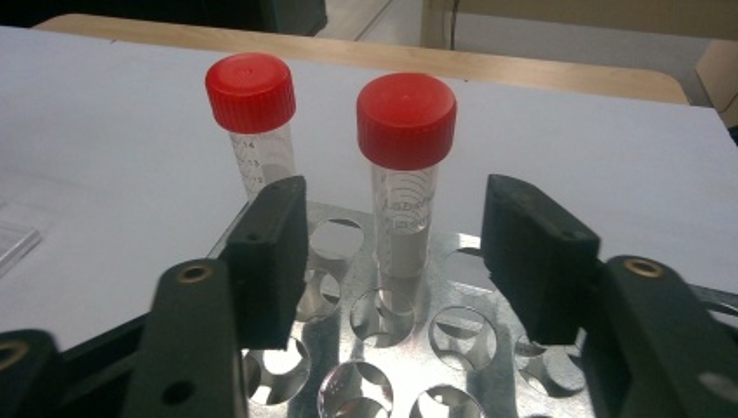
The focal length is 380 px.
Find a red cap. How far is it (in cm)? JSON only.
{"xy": [249, 77], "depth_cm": 9.1}
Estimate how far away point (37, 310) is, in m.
0.199
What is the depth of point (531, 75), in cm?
39.0
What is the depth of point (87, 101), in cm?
34.4
